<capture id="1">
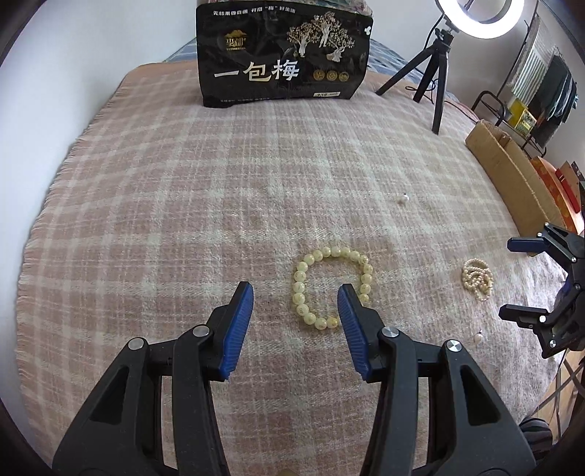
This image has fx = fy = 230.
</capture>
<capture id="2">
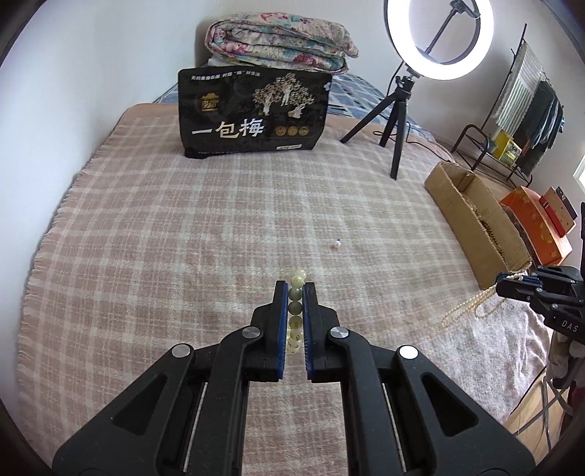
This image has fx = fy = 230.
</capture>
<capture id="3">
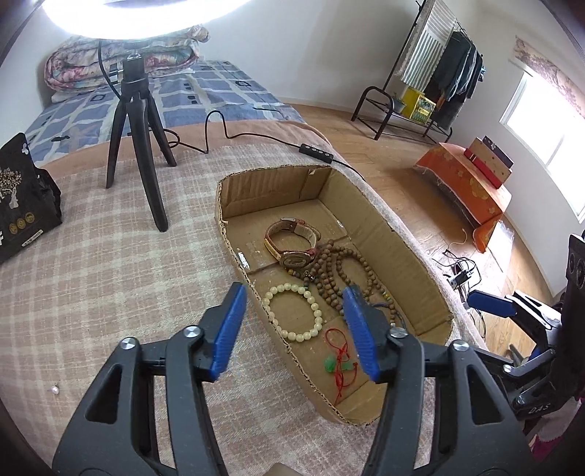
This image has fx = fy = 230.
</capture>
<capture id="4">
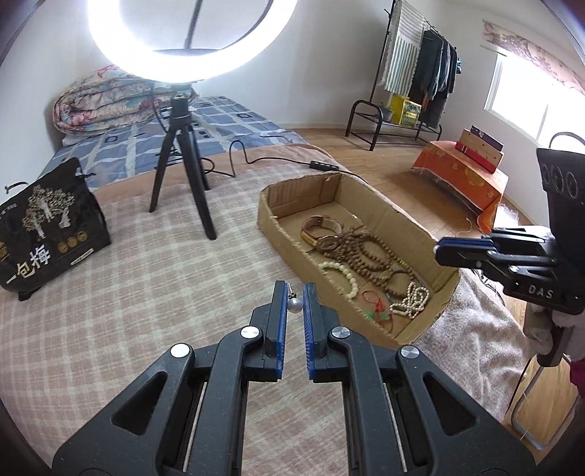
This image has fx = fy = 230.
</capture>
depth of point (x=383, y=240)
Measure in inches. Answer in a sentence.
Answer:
From the look of it, point (x=383, y=240) is 13.6 in from the camera.
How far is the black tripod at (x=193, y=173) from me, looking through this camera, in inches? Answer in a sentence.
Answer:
The distance from the camera to the black tripod at (x=193, y=173) is 10.9 in.
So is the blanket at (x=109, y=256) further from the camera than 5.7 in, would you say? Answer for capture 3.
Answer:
Yes
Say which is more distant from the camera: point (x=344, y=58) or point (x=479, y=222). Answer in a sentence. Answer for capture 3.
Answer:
Seen from the camera, of point (x=344, y=58) and point (x=479, y=222) the further one is point (x=344, y=58).
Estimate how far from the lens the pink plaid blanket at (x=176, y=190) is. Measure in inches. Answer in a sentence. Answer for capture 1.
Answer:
In camera coordinates, the pink plaid blanket at (x=176, y=190) has a depth of 6.8 in.
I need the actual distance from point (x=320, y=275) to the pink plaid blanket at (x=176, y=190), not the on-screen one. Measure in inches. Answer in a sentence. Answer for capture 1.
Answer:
A straight line from point (x=320, y=275) to the pink plaid blanket at (x=176, y=190) would be 5.4 in long.
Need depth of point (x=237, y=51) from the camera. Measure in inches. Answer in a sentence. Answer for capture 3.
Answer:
Point (x=237, y=51) is at a depth of 43.0 in.
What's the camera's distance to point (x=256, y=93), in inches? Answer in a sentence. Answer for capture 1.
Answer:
Point (x=256, y=93) sits 10.0 in from the camera.
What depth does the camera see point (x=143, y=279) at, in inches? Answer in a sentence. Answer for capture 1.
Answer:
From where the picture was taken, point (x=143, y=279) is about 5.2 in away.
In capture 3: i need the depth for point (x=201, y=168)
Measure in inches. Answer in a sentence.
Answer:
The depth of point (x=201, y=168) is 12.7 in.
